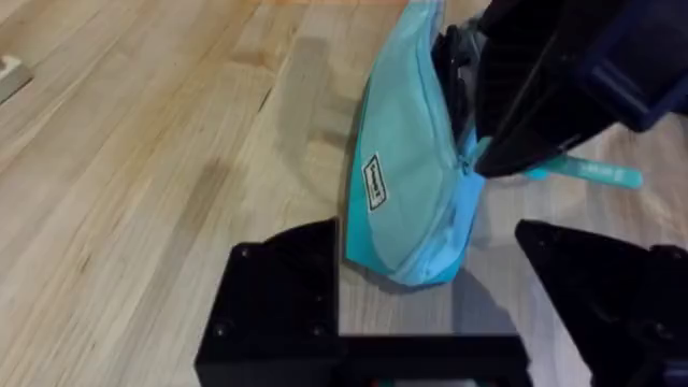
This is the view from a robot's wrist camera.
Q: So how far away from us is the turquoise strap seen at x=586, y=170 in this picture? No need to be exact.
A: It's roughly 16 centimetres from the lens.
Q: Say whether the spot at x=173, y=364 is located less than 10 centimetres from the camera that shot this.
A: no
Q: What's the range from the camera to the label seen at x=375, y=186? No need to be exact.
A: I'd say 24 centimetres.
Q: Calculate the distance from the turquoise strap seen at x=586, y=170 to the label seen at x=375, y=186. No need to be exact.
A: I'd say 11 centimetres.
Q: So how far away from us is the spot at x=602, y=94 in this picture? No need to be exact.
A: Close to 12 centimetres.
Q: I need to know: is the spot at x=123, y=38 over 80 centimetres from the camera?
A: no
